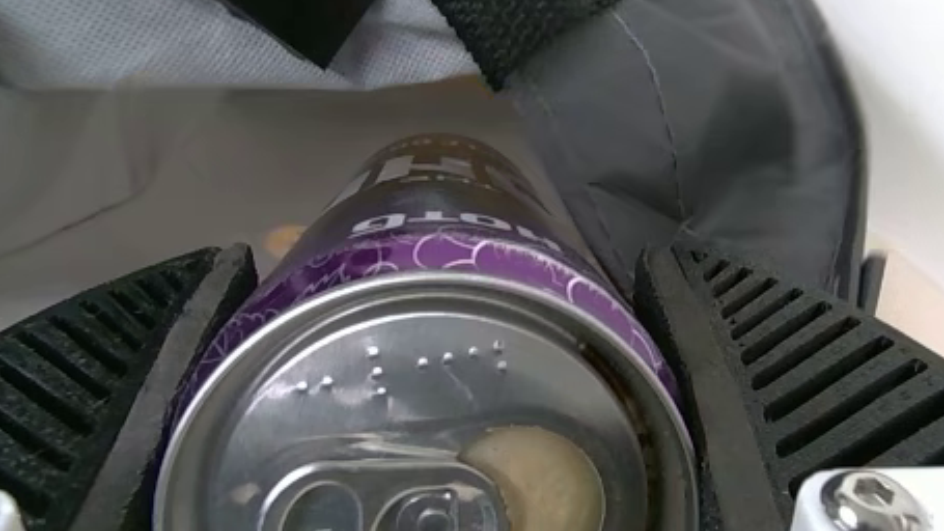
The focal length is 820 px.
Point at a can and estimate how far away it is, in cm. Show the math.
Position in the image: (424, 490)
Edge pixels: (176, 425), (680, 421)
Span in the image = sqrt((680 - 176)**2 + (425 - 421)**2) = 504 px
Physical span ~ 5.0 cm
Depth = focal length * physical span / span in the image = 820 * 5.0 / 504 = 8.1 cm
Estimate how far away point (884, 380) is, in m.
0.08
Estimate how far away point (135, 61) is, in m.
0.17
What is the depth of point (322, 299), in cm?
8.1
